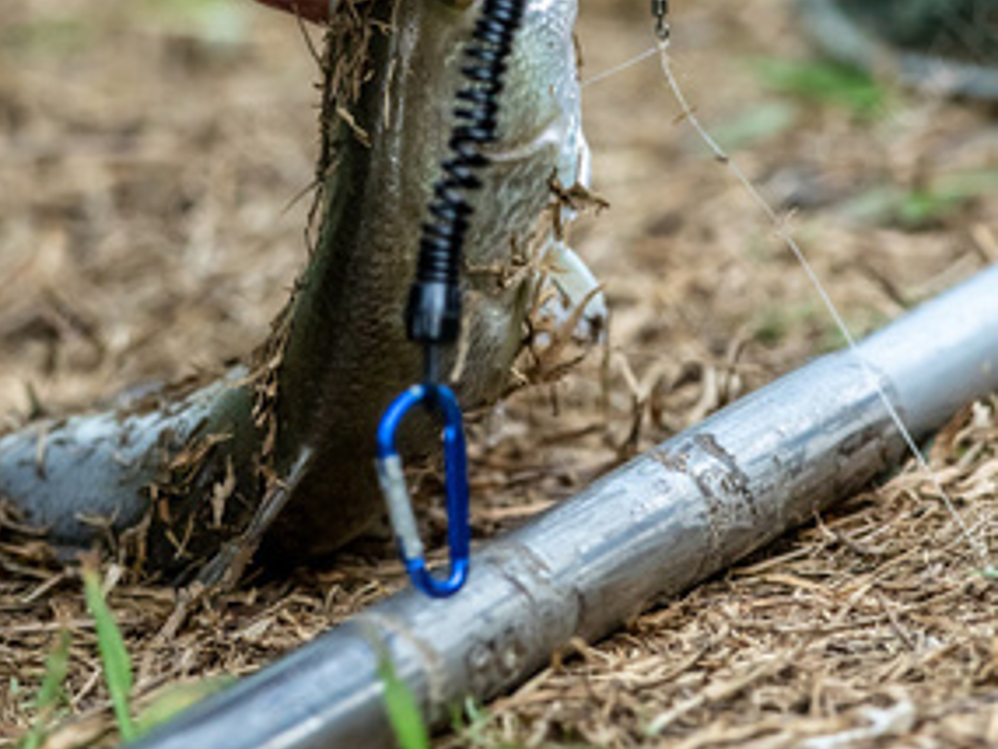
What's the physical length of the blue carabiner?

About 5.2 centimetres.

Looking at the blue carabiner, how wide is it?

About 2.1 centimetres.

